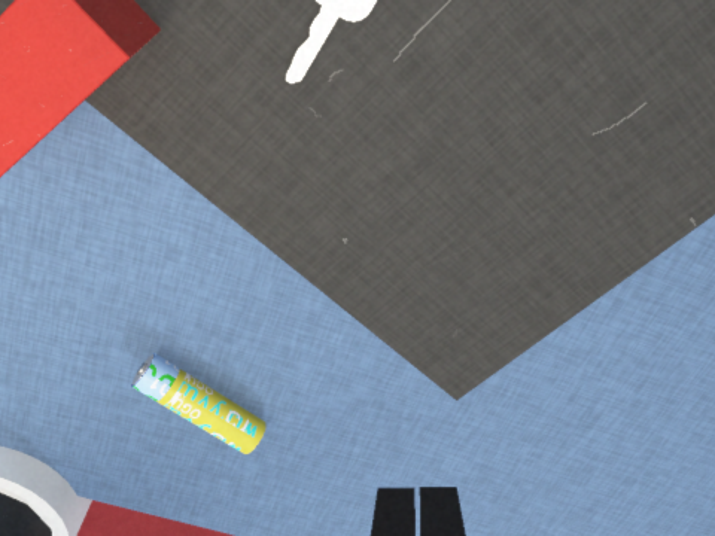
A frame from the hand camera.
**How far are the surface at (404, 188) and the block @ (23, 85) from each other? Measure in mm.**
roughly 143 millimeters

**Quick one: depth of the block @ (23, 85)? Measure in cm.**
About 24.9 centimeters from the camera.

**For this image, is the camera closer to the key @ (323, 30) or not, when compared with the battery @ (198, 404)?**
yes

